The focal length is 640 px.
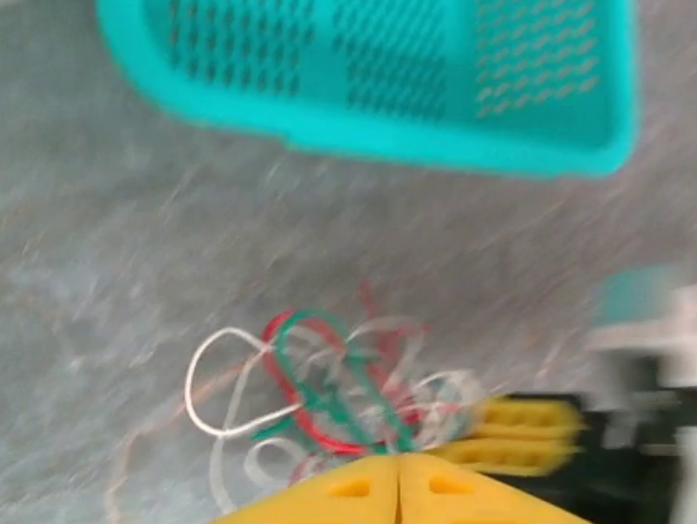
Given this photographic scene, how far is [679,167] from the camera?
1.722 ft

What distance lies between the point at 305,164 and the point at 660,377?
21.6cm

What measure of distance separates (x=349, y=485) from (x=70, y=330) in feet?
0.765

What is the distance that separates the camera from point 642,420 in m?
0.192

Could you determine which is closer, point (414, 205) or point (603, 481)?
point (603, 481)

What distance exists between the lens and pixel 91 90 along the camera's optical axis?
0.954 feet

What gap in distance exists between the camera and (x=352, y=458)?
13.76 inches

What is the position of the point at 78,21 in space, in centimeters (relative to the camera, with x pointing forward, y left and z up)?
(28.9, 12.0, 10.7)

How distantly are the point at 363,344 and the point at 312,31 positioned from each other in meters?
0.174

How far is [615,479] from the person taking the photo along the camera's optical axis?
0.214 m

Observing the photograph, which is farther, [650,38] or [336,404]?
[650,38]

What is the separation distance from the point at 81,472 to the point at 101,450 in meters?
0.011

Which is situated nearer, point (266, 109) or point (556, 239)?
point (266, 109)

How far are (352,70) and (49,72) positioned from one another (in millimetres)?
155

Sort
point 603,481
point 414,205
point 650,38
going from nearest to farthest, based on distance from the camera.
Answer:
point 603,481 → point 414,205 → point 650,38

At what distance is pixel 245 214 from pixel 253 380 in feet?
0.272

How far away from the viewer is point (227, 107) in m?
0.212

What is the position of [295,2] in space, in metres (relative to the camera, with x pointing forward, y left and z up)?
(0.342, 0.028, 0.140)

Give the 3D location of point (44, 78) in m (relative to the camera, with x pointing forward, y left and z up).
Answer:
(0.281, 0.131, 0.079)

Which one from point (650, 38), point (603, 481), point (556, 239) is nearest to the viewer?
point (603, 481)

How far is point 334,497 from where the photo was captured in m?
0.078

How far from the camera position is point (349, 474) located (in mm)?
85

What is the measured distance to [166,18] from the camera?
0.999 ft
